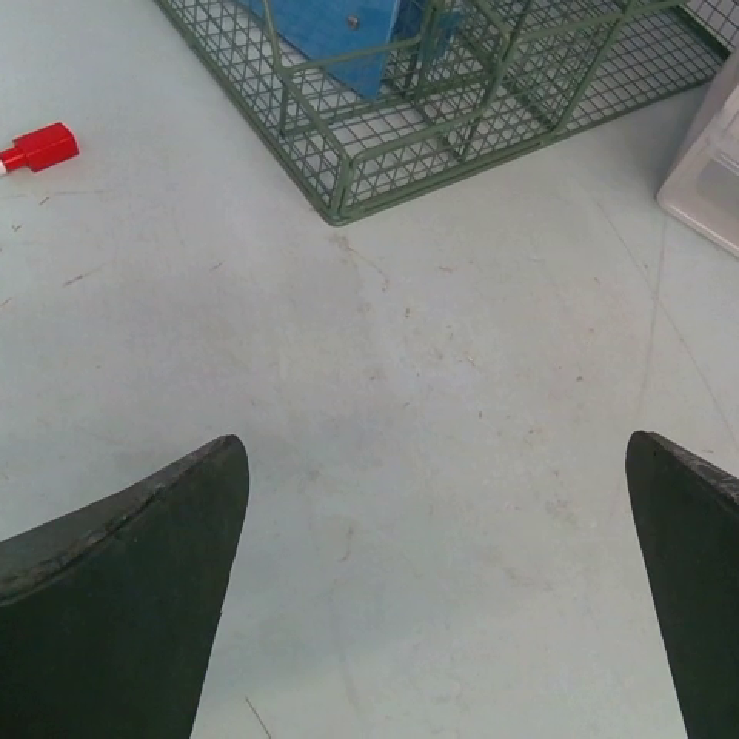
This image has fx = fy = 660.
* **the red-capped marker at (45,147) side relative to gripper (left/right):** Left.
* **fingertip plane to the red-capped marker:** 0.19 m.
